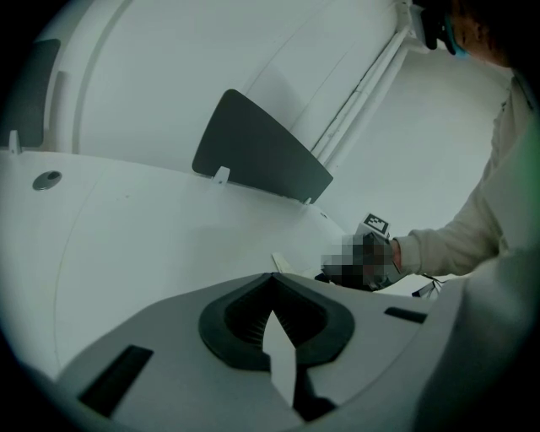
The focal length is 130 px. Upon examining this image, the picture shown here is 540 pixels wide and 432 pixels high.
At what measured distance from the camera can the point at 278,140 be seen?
0.404 metres

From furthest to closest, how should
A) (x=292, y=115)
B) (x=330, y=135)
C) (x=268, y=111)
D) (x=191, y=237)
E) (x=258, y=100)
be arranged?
1. (x=330, y=135)
2. (x=292, y=115)
3. (x=268, y=111)
4. (x=258, y=100)
5. (x=191, y=237)

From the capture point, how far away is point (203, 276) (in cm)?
17.1

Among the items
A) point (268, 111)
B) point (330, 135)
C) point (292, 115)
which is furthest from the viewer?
point (330, 135)

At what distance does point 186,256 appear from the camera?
177 millimetres

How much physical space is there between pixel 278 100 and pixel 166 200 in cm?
53.5

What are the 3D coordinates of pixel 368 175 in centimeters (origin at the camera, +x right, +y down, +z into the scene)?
(70.2, -28.1, 76.3)

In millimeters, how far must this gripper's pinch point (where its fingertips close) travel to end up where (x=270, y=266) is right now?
166

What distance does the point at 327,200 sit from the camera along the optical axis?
944 millimetres

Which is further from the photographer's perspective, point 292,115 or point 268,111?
point 292,115

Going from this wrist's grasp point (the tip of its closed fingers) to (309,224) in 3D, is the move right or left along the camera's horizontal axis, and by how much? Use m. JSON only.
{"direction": "right", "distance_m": 0.175}

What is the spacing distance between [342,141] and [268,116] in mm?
699

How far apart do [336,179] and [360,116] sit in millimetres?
502

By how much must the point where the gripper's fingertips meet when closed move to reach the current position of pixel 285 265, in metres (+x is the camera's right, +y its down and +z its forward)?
(0.028, 0.069, 0.179)

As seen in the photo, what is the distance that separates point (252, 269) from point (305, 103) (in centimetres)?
71.4

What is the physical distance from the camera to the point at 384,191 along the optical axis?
0.700 meters

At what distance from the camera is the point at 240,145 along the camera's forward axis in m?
0.350

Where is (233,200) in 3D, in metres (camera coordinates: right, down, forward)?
(-0.114, -0.042, 0.379)

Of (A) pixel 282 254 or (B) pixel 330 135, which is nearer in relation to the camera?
(A) pixel 282 254

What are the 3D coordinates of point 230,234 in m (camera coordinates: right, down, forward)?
(-0.087, 0.046, 0.270)

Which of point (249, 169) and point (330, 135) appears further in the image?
point (330, 135)

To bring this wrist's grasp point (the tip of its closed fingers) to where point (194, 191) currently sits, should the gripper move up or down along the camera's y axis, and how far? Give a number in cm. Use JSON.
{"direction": "up", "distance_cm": 11.2}

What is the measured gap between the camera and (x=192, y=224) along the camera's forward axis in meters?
0.230

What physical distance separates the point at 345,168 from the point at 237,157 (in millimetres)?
838

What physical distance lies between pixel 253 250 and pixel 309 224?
0.395m

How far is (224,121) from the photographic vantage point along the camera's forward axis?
27.7 centimetres

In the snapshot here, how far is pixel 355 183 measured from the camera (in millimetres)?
821
